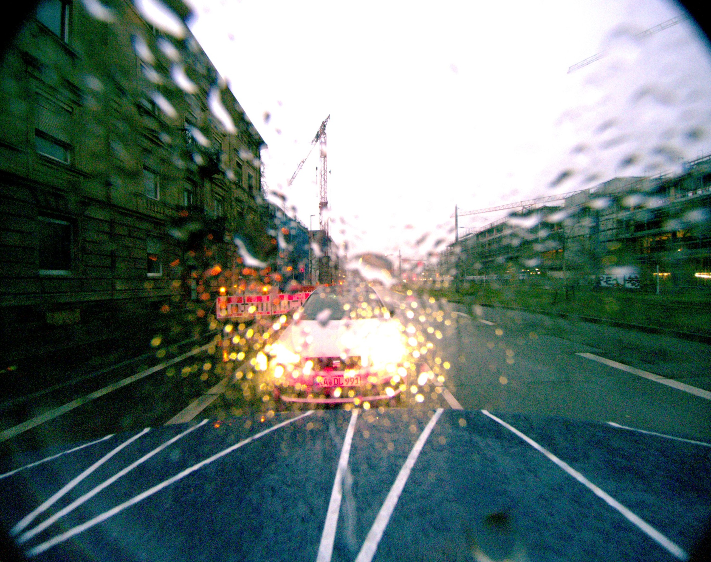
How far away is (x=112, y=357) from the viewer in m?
5.81

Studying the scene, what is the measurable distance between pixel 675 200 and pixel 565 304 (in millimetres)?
45227

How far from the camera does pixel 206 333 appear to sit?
28.1 ft

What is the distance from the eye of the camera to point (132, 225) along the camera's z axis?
10.3 meters

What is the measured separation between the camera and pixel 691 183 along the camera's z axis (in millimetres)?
37136

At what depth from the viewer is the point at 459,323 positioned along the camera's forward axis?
887 cm

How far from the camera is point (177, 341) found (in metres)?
7.41

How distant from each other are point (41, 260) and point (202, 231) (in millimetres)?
6120

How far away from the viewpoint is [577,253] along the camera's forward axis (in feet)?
175

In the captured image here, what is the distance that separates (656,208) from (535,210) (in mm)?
27970

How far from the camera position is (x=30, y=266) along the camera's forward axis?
7187 millimetres

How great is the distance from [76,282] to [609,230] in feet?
224

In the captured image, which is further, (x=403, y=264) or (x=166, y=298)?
(x=403, y=264)

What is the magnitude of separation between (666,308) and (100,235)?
25556 millimetres

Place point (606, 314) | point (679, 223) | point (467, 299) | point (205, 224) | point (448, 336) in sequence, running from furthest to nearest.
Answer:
point (679, 223) → point (467, 299) → point (205, 224) → point (606, 314) → point (448, 336)

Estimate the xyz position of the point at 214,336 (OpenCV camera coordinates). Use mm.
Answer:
(-5694, 2090, 9954)

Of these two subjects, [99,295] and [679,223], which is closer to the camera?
[99,295]

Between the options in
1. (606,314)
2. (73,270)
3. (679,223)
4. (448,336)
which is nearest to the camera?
(448,336)

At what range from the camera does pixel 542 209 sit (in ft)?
209

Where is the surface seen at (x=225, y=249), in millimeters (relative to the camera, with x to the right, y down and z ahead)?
(-9211, -2430, 17460)

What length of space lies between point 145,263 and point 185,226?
2657 mm

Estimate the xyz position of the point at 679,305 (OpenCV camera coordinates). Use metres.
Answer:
(18.08, 1.21, 14.00)

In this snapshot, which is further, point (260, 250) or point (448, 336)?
point (260, 250)
